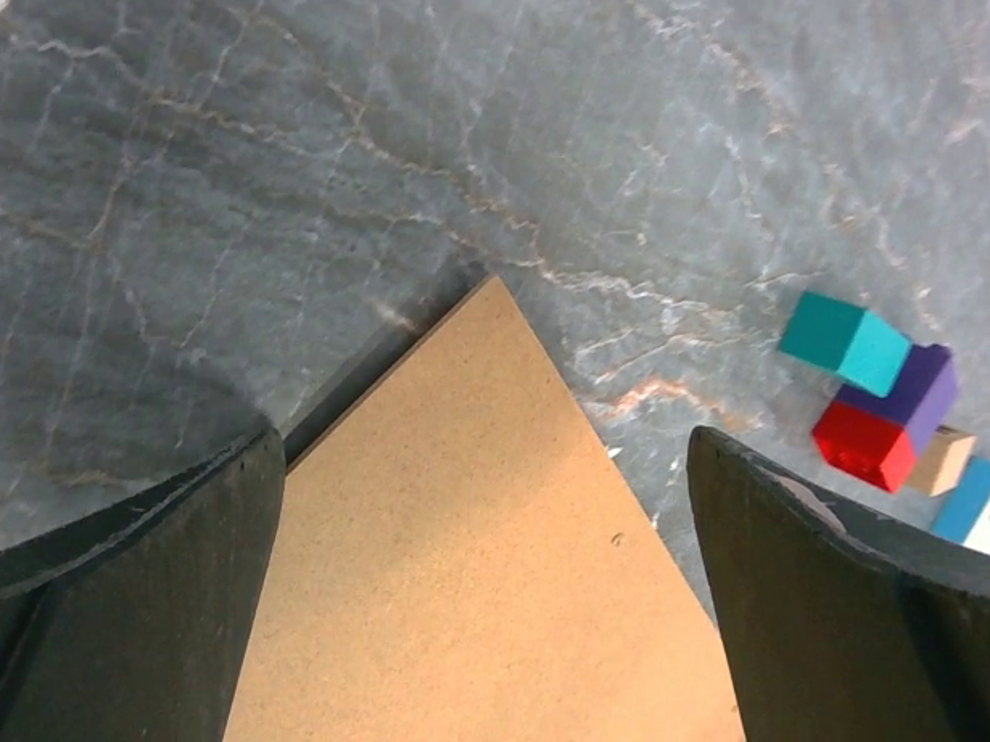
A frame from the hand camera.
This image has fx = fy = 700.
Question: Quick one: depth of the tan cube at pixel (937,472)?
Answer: The estimated depth of the tan cube at pixel (937,472) from the camera is 33.5 cm.

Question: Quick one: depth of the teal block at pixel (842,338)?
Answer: The estimated depth of the teal block at pixel (842,338) from the camera is 24.6 cm.

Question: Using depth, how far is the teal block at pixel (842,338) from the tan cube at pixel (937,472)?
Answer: The distance from the teal block at pixel (842,338) to the tan cube at pixel (937,472) is 14.1 cm.

